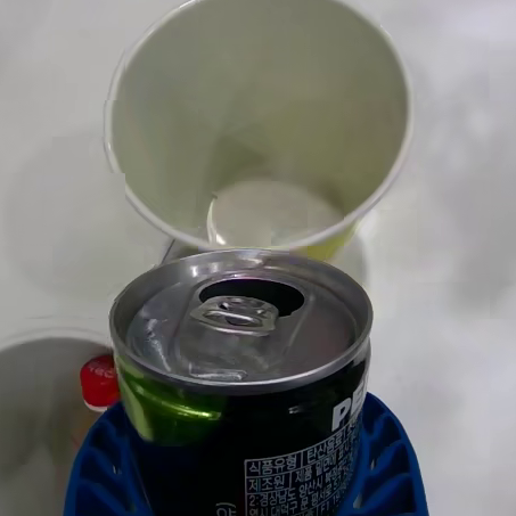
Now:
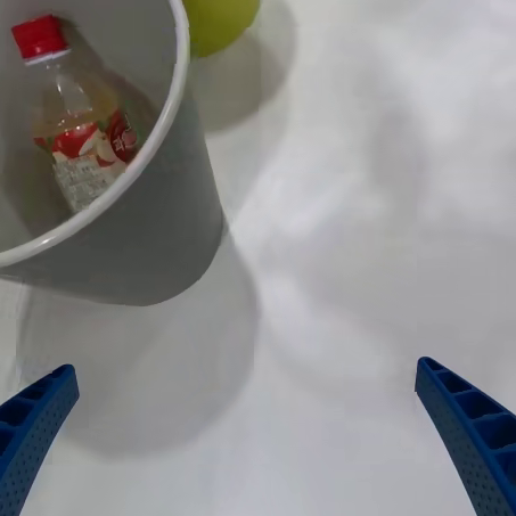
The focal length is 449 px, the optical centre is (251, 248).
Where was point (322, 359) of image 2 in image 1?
out of view
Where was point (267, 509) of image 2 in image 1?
out of view
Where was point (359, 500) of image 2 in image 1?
out of view
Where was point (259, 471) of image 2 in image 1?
out of view
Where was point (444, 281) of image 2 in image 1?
out of view
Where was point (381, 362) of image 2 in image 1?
out of view
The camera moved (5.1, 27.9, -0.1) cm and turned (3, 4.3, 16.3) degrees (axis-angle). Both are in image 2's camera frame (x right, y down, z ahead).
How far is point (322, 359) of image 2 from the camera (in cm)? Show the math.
Same point in image 1: out of view, so can't triangulate
Depth: about 38.2 cm
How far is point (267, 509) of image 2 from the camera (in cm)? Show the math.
Same point in image 1: out of view, so can't triangulate
Depth: about 35.3 cm
